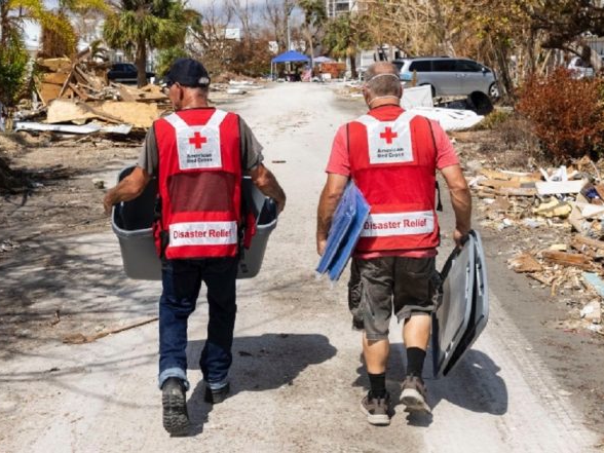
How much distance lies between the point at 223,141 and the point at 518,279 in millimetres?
4196

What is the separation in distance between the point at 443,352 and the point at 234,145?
5.25 ft

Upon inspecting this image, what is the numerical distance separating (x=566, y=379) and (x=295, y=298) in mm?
2475

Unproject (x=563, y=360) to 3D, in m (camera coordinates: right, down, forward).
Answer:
(1.72, 0.88, 5.56)

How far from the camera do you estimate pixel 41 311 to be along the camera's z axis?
6.59 m

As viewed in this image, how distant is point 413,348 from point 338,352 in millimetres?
1206

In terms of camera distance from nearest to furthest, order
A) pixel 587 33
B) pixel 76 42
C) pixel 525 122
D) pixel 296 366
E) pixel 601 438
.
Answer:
pixel 601 438 → pixel 296 366 → pixel 525 122 → pixel 587 33 → pixel 76 42

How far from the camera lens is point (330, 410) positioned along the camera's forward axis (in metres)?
4.66

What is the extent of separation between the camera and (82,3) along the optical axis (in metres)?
24.7

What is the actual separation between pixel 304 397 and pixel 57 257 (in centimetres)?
437

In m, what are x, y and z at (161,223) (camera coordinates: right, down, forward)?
(-0.73, -0.02, 4.44)

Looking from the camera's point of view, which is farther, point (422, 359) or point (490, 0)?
point (490, 0)

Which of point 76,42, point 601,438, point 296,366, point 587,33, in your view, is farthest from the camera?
point 76,42

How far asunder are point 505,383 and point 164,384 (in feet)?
6.84

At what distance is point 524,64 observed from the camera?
23665 millimetres

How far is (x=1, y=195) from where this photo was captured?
12177 mm

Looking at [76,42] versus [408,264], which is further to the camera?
[76,42]

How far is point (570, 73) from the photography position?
14.6m

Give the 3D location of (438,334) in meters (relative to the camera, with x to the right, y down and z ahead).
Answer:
(0.78, 0.62, 4.86)

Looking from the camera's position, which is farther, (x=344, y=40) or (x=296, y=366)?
(x=344, y=40)

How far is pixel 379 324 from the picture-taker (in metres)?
4.44

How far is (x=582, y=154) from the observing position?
44.5 feet

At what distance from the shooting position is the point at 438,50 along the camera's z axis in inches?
1703
